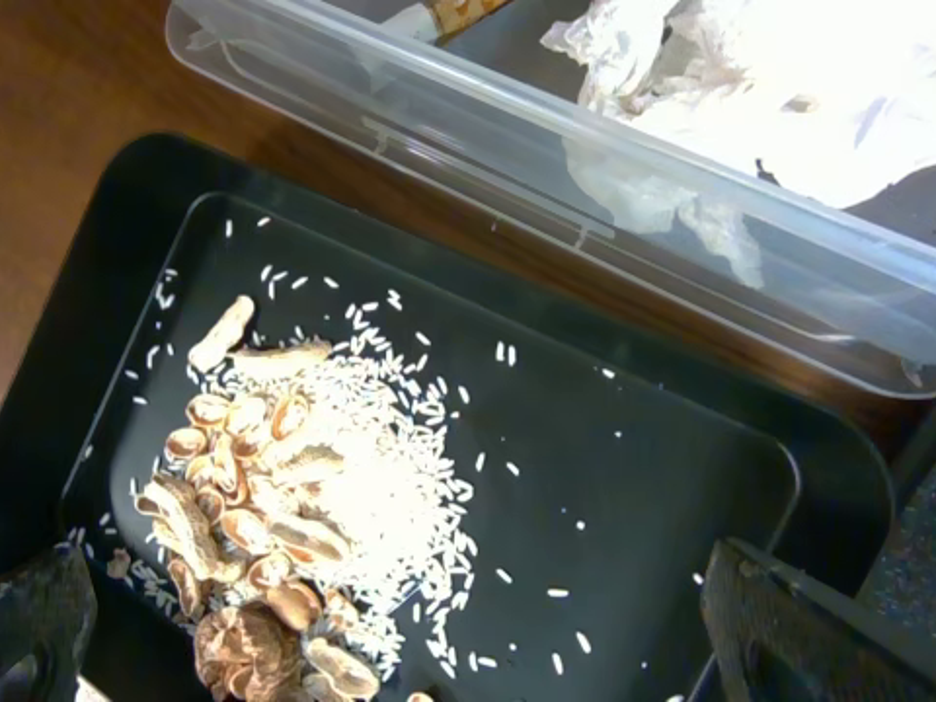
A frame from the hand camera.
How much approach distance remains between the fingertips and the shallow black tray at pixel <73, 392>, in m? I'd say 0.158 m.
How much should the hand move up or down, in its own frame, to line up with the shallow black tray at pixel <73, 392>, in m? The up/down move of the end effector in its own frame that lines it up with the shallow black tray at pixel <73, 392> is 0.059 m down.
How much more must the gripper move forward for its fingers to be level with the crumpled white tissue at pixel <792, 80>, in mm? 124 mm.
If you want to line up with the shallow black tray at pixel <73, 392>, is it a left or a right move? I'd say left.
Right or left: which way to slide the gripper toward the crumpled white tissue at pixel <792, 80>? Right, no doubt.
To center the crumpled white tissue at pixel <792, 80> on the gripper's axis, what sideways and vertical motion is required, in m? Go 0.111 m to the right and 0.063 m up.
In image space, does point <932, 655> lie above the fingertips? No.
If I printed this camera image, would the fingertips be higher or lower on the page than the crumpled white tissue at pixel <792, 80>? In the camera image, the fingertips appear lower than the crumpled white tissue at pixel <792, 80>.
